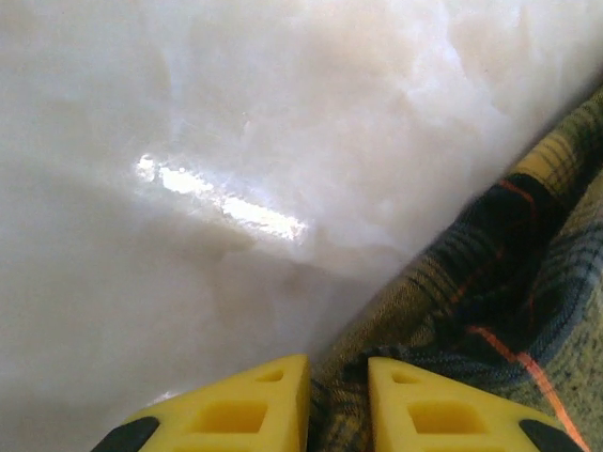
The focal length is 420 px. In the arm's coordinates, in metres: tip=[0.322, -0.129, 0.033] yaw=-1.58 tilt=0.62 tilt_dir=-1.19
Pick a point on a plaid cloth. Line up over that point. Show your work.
Plaid cloth: at (545, 301)
Going straight down, the gripper lands at: (298, 340)
Gap right in the image: about 0.051 m
Gap up in the image: about 0.011 m
Image right, in the arm's axes = (cos(yaw), sin(yaw)) = (cos(-1.58), sin(-1.58)) = (-0.009, -1.000)
Image up, in the arm's axes = (-sin(yaw), cos(yaw)) = (1.000, -0.009)
Move = gap right * image right + gap up * image up = 0.051 * (-0.009, -1.000) + 0.011 * (1.000, -0.009) = (0.011, -0.051) m
Target = tip + move = (0.322, -0.129) + (0.011, -0.051) = (0.333, -0.180) m
Length of the move = sqrt(0.011^2 + (-0.051)^2) = 0.052 m
Lined up to begin with (within 0.02 m)? 0.052 >= 0.02, so no
